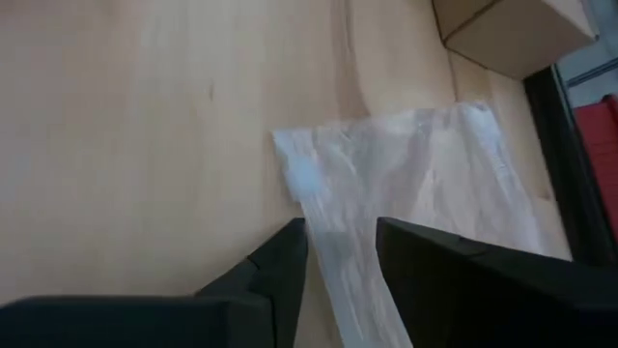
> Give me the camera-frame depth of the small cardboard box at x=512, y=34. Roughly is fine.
202 millimeters
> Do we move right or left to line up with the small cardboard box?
Right
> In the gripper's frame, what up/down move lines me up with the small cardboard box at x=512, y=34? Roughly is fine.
Up: 71 millimeters
